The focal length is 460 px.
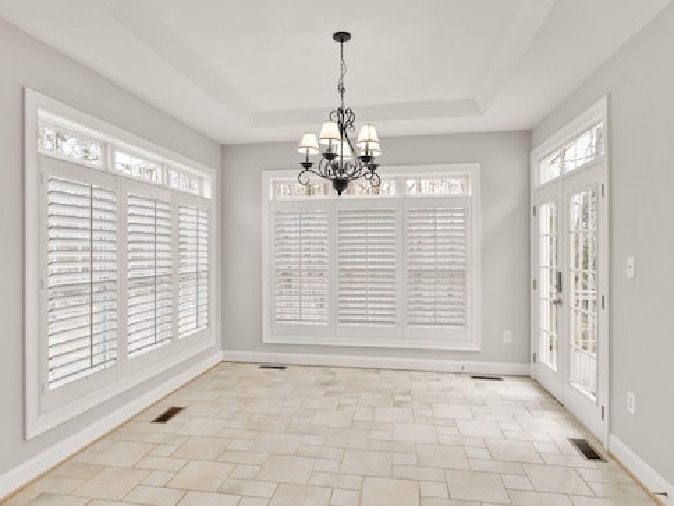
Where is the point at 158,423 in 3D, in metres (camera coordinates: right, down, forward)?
(-1.41, 1.33, 3.65)

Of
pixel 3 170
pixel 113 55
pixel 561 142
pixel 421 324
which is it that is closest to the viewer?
pixel 3 170

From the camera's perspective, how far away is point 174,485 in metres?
2.69

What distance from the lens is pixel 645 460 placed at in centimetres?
272

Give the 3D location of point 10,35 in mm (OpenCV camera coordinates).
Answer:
(-1832, -1219, 2576)

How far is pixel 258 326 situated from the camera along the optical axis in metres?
5.52

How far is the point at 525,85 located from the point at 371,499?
3126 mm

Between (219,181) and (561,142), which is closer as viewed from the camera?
(561,142)

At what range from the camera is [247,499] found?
2541mm

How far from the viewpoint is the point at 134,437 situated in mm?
3394

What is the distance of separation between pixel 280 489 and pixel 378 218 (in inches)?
127

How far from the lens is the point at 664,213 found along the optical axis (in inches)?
98.4

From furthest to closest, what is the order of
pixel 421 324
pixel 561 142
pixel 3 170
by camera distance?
pixel 421 324, pixel 561 142, pixel 3 170

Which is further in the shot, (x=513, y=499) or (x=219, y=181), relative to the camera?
(x=219, y=181)

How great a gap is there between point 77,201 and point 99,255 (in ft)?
1.38

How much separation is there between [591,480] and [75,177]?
3717mm

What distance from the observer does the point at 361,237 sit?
5279 mm

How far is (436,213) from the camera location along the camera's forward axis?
5.13 meters

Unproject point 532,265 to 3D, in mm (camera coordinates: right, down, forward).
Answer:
(2042, 129, 4872)

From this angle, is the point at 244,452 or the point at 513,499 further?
the point at 244,452

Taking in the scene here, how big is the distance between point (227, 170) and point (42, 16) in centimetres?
306

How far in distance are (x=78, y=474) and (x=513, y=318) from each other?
4156mm

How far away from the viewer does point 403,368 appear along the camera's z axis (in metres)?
5.22
